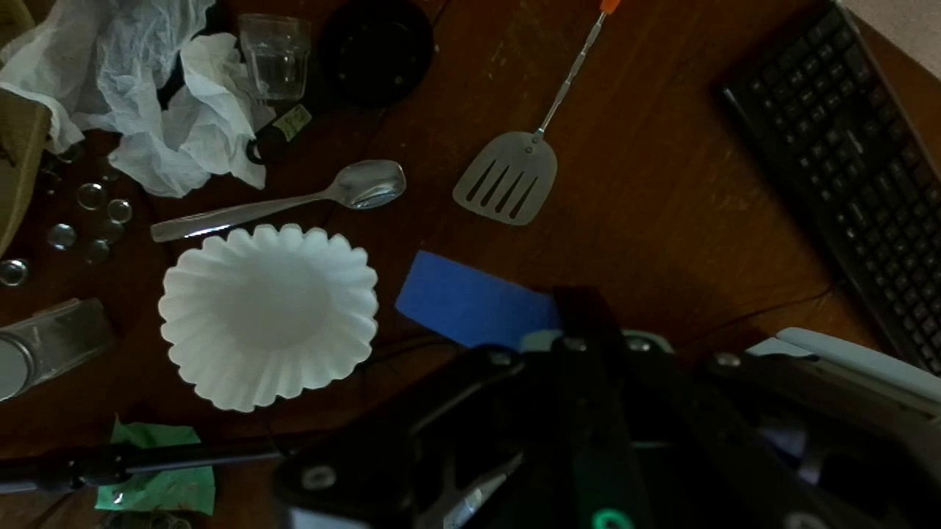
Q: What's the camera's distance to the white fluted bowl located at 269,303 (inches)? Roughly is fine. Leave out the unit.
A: 18
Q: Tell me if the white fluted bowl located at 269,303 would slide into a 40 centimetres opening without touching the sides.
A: Yes.
